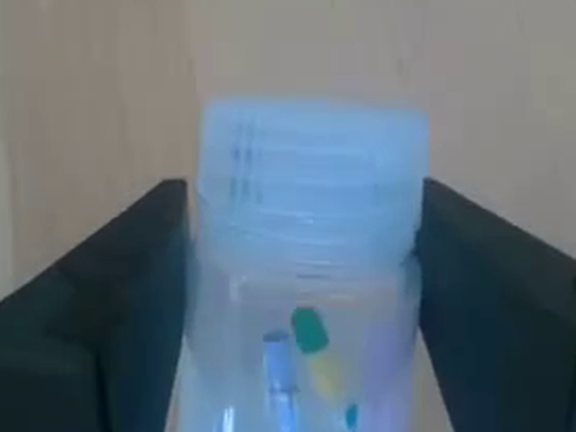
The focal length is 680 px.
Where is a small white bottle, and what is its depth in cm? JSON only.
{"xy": [297, 389], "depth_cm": 9.4}
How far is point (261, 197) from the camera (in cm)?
9.7
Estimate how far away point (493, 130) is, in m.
0.151
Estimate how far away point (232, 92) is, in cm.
15.6
